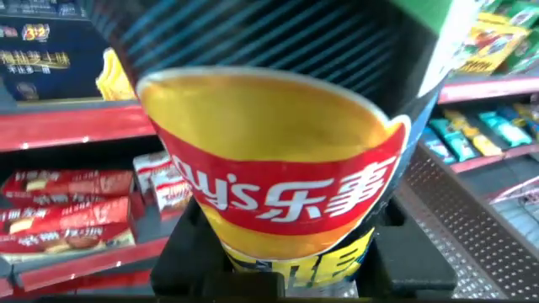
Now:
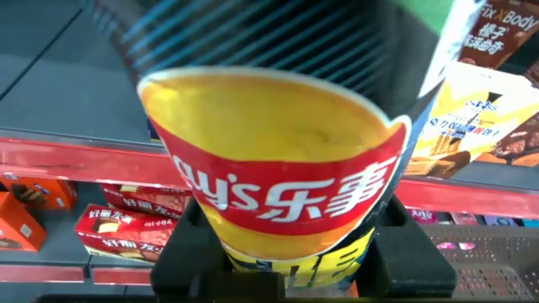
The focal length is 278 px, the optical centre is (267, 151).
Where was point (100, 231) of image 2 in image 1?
[12, 231]
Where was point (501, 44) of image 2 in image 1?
out of view
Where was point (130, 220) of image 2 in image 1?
[44, 213]
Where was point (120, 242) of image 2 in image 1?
[39, 237]
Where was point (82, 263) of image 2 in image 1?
[6, 275]
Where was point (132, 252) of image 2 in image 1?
[58, 245]
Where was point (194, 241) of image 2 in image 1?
on the gripper
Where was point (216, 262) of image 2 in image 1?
on the gripper
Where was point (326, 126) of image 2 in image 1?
moved
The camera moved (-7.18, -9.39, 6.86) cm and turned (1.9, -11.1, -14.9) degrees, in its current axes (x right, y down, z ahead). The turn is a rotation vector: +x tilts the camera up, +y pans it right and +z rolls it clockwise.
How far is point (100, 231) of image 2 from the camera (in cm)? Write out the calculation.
In image 1: (12, 231)
Lens distortion: small
Corrected for the turn = (12, 231) rotated by (-1.9, 11.1, 14.9) degrees = (85, 176)
Parallax in y = 176 - 231 = -55 px
Pixels from centre = 176 - 151 = 25 px
Depth = (focal length × move down - pixels from centre × move ahead) / parallax = (278 × (-9.39) - 25 × 6.86) / (-55) = (-2610.42 - 171.5) / (-55) = -2781.92 / (-55) = 50.6 cm
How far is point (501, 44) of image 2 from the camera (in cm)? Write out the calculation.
In image 1: out of view, so can't triangulate
Depth ≈ 43.5 cm
